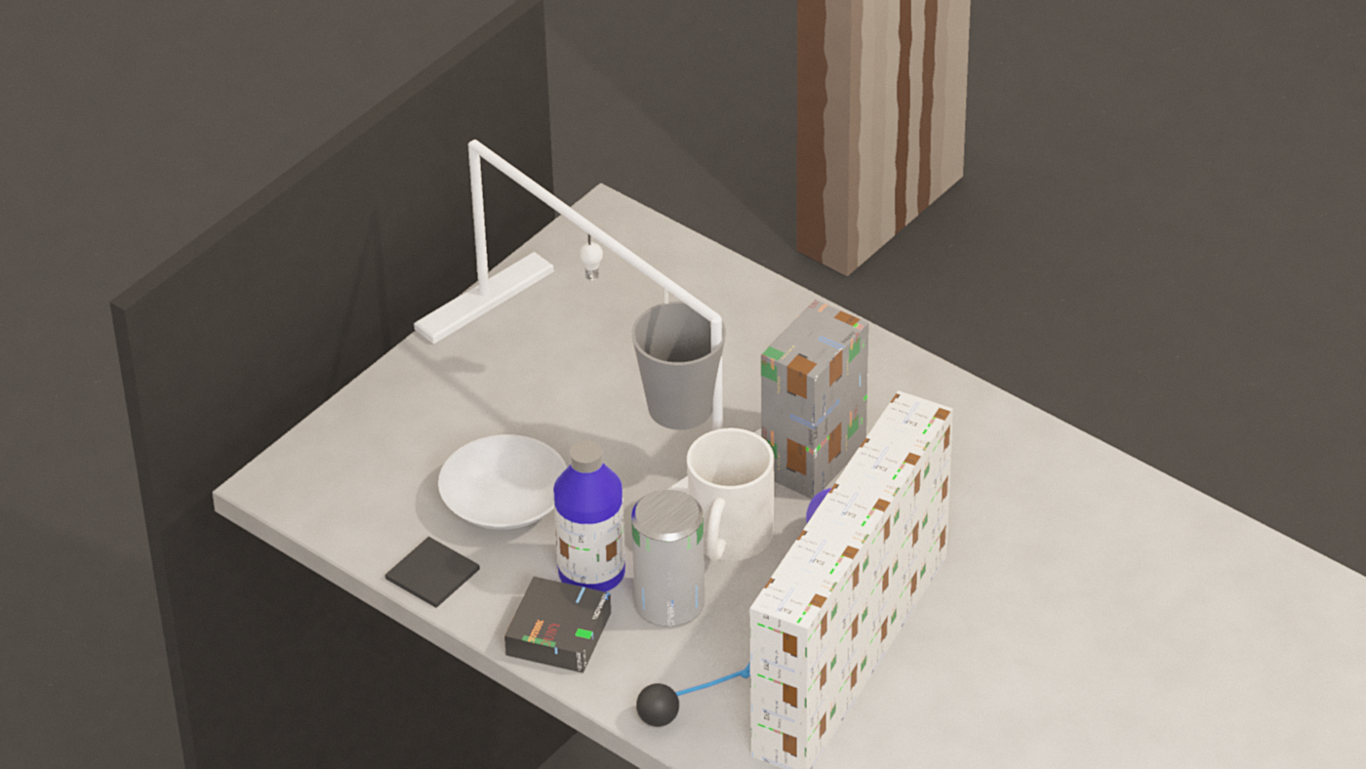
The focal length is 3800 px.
(1) Tell which is farther away: the mug at column 733, row 492 or pixel column 570, row 195.
Solution: pixel column 570, row 195
(2) Check: pixel column 698, row 517 nearer than 200 cm to camera? Answer yes or no.
Solution: No
(3) Measure pixel column 551, row 663 to pixel column 22, row 580, straight line. Use centimeters. Leave out the unit.
Solution: 156
(4) Tell me the distance from the viewpoint to the tile at column 432, row 572. Use centimeters. Leave out the unit.
Solution: 359
